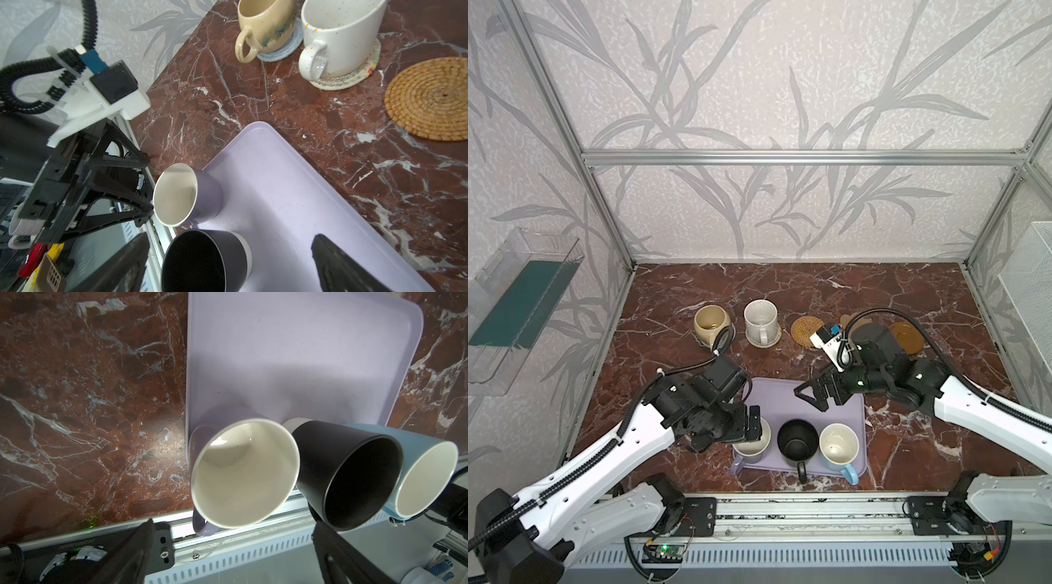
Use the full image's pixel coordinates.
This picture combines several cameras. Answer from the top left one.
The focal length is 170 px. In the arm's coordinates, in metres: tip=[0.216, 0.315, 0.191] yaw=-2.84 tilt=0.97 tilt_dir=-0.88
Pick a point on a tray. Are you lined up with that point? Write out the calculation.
Tray: pixel (278, 177)
Spot straight below the gripper: (284, 228)
Error right in the image: about 0.000 m
Error up in the image: about 0.071 m
Image right, in the arm's axes = (cos(yaw), sin(yaw)) = (cos(-2.84), sin(-2.84)) = (-0.955, -0.297)
Image up, in the arm's axes = (-sin(yaw), cos(yaw)) = (0.297, -0.955)
Move = error right * image right + error up * image up = 0.000 * (-0.955, -0.297) + 0.071 * (0.297, -0.955) = (0.021, -0.068) m
New position = tip + move = (0.216, 0.315) + (0.021, -0.068) = (0.237, 0.247) m
Length of the move = sqrt(0.021^2 + (-0.068)^2) = 0.071 m
Lined up (within 0.02 m)? 0.071 >= 0.02, so no
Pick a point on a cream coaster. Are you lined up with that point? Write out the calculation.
Cream coaster: pixel (354, 78)
Spot straight below the gripper: (284, 228)
Error right in the image: about 0.133 m
Error up in the image: about 0.199 m
Image right, in the arm's axes = (cos(yaw), sin(yaw)) = (cos(-2.84), sin(-2.84)) = (-0.955, -0.297)
Image up, in the arm's axes = (-sin(yaw), cos(yaw)) = (0.297, -0.955)
Move = error right * image right + error up * image up = 0.133 * (-0.955, -0.297) + 0.199 * (0.297, -0.955) = (-0.068, -0.230) m
New position = tip + move = (0.216, 0.315) + (-0.068, -0.230) = (0.148, 0.085) m
Length of the move = sqrt((-0.068)^2 + (-0.230)^2) = 0.240 m
Lined up (within 0.02 m)? 0.240 >= 0.02, so no
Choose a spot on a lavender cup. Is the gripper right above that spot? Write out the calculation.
Lavender cup: pixel (202, 195)
Spot straight below the gripper: (284, 228)
Error right in the image: about -0.096 m
Error up in the image: about 0.044 m
Image right, in the arm's axes = (cos(yaw), sin(yaw)) = (cos(-2.84), sin(-2.84)) = (-0.955, -0.297)
Image up, in the arm's axes = (-sin(yaw), cos(yaw)) = (0.297, -0.955)
Move = error right * image right + error up * image up = -0.096 * (-0.955, -0.297) + 0.044 * (0.297, -0.955) = (0.105, -0.014) m
New position = tip + move = (0.216, 0.315) + (0.105, -0.014) = (0.321, 0.301) m
Length of the move = sqrt(0.105^2 + (-0.014)^2) = 0.106 m
Lined up (within 0.02 m)? 0.106 >= 0.02, so no
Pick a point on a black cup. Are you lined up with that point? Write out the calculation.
Black cup: pixel (202, 258)
Spot straight below the gripper: (284, 228)
Error right in the image: about -0.119 m
Error up in the image: about -0.037 m
Image right, in the arm's axes = (cos(yaw), sin(yaw)) = (cos(-2.84), sin(-2.84)) = (-0.955, -0.297)
Image up, in the arm's axes = (-sin(yaw), cos(yaw)) = (0.297, -0.955)
Move = error right * image right + error up * image up = -0.119 * (-0.955, -0.297) + (-0.037) * (0.297, -0.955) = (0.103, 0.071) m
New position = tip + move = (0.216, 0.315) + (0.103, 0.071) = (0.319, 0.386) m
Length of the move = sqrt(0.103^2 + 0.071^2) = 0.125 m
Lined up (within 0.02 m)? 0.125 >= 0.02, so no
